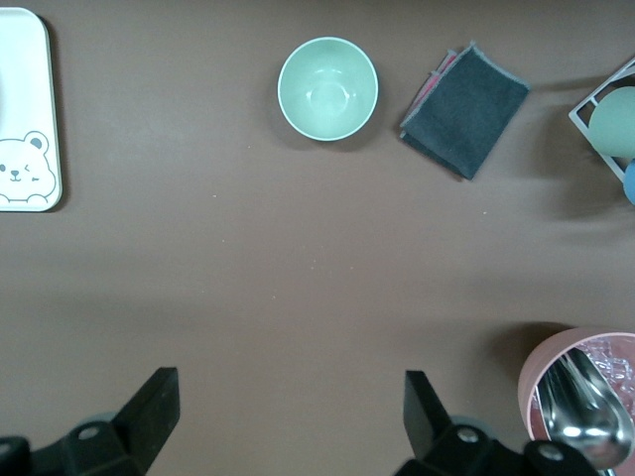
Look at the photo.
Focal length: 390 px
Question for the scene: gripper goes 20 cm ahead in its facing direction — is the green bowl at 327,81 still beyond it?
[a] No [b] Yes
b
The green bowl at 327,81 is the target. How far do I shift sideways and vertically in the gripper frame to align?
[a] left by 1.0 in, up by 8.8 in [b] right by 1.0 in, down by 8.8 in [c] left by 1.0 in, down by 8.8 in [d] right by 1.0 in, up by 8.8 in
d
